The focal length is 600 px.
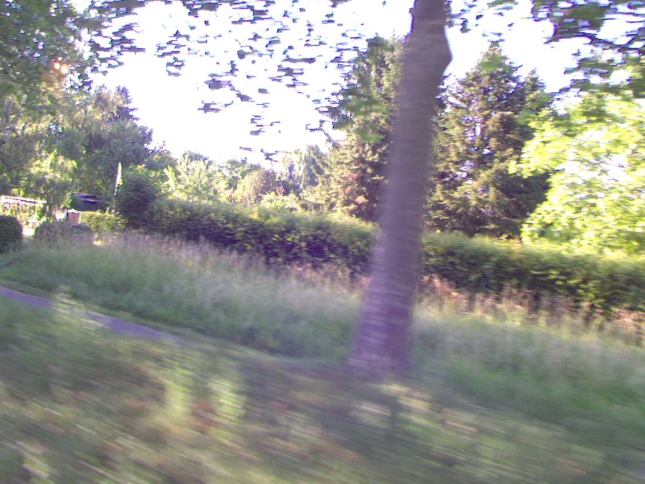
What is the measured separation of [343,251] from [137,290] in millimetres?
7522

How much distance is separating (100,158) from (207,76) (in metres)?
57.7

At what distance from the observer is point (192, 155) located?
74.2 metres

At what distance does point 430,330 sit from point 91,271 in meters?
10.2

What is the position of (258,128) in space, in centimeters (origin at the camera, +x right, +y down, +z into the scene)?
(-95, -163, 893)

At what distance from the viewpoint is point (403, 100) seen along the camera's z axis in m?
5.71

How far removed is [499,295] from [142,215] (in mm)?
16274

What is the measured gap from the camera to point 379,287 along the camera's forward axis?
5.55 meters

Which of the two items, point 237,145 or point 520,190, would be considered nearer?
point 237,145

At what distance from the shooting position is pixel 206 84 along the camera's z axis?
9128mm

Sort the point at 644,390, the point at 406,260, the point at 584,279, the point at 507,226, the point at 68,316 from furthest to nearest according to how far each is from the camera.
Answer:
the point at 507,226, the point at 584,279, the point at 68,316, the point at 644,390, the point at 406,260

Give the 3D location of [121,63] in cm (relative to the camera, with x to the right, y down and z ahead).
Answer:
(-330, -281, 969)

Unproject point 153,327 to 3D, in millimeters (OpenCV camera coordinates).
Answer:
(-3825, 1850, 13452)

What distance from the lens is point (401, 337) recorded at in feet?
18.0

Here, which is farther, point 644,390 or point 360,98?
point 644,390

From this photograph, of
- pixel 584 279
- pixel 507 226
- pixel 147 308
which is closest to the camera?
pixel 147 308

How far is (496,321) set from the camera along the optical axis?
1520 cm

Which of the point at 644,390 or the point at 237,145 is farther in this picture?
the point at 644,390

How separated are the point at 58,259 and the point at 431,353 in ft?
41.3

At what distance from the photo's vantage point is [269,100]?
8818 millimetres

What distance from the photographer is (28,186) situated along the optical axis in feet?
84.7

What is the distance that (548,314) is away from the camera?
54.8ft

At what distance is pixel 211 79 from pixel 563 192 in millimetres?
13653
